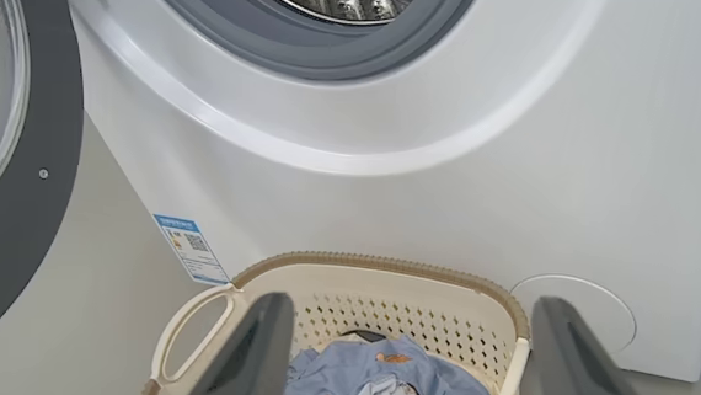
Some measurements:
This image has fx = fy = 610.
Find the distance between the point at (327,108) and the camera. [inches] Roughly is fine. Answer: 19 in
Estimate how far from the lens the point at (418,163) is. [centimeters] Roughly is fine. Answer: 47 cm
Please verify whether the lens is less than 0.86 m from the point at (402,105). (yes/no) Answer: Yes
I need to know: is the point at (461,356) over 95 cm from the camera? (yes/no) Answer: No
